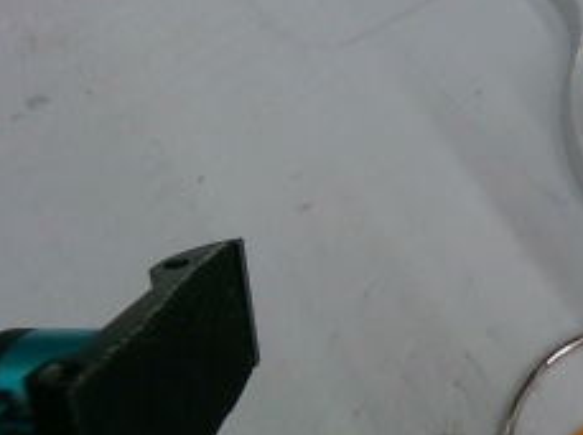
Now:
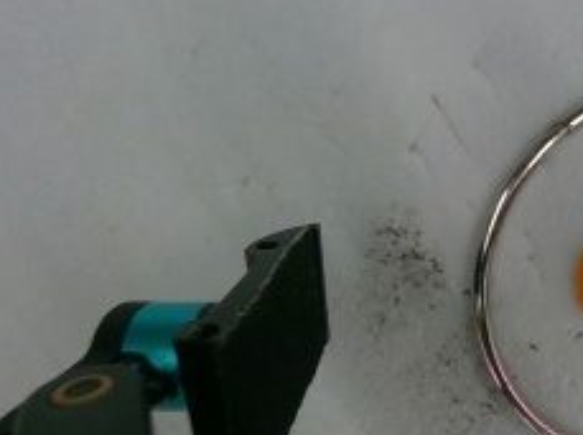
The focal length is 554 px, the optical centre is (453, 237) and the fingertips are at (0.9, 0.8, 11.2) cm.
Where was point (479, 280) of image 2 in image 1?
out of view
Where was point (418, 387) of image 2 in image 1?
out of view
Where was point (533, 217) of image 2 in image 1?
[533, 422]
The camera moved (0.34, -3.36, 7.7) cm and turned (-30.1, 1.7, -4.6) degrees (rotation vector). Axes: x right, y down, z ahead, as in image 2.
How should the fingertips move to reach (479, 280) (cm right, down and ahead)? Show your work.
Same point in image 1: out of view, so can't triangulate
Estimated depth ≈ 11.7 cm
Right of the camera = (x − centre x) × depth / focal length = (479 − 453) × 11.7 / 554 = 0.5 cm
Down from the camera = (y − centre y) × depth / focal length = (280 − 237) × 11.7 / 554 = 0.9 cm
From the fingertips = (right, down, depth) − fingertips = (0.5, 0.9, 11.7) − (0.9, 0.8, 11.2) = (-0.4, 0.1, 0.5) cm
Between the fingers? yes
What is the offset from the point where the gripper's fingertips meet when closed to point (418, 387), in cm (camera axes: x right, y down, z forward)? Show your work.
Same point in image 1: out of view, so can't triangulate
Estimated depth ≈ 12.1 cm
Right of the camera = (x − centre x) × depth / focal length = (418 − 453) × 12.1 / 554 = -0.8 cm
Down from the camera = (y − centre y) × depth / focal length = (387 − 237) × 12.1 / 554 = 3.3 cm
From the fingertips = (right, down, depth) − fingertips = (-0.8, 3.3, 12.1) − (0.9, 0.8, 11.2) = (-1.7, 2.5, 0.9) cm
Between the fingers? no
